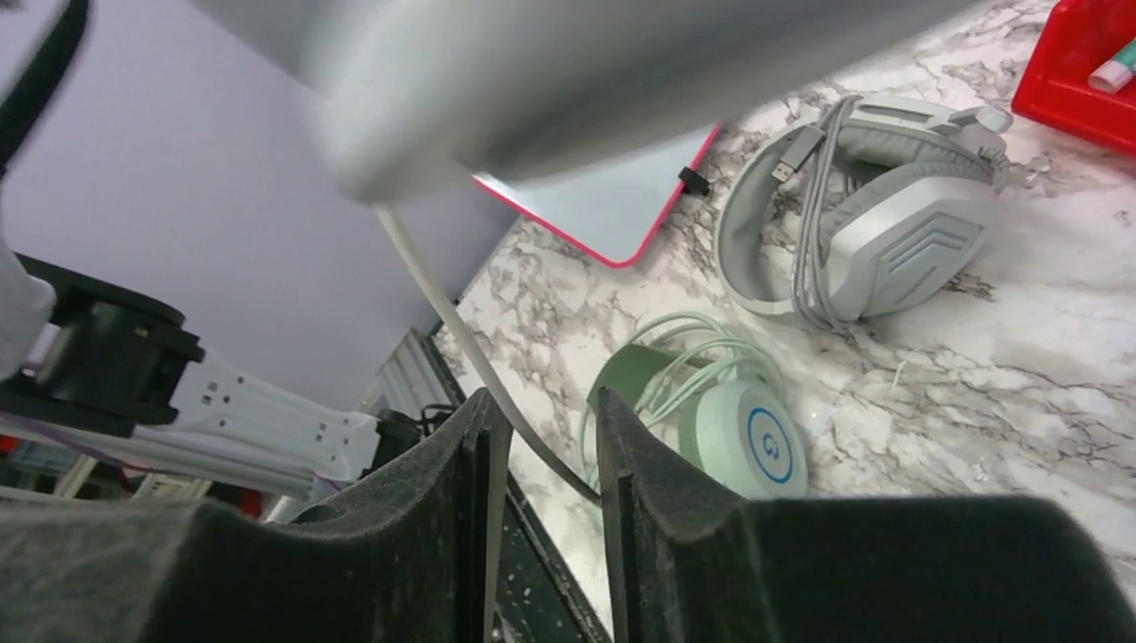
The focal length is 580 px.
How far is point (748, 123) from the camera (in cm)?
60.2
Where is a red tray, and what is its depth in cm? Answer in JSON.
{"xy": [1099, 30], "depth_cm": 37.5}
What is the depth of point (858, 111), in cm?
41.7
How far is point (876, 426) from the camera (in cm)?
40.3
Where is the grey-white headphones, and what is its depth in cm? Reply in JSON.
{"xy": [912, 150], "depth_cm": 37.2}
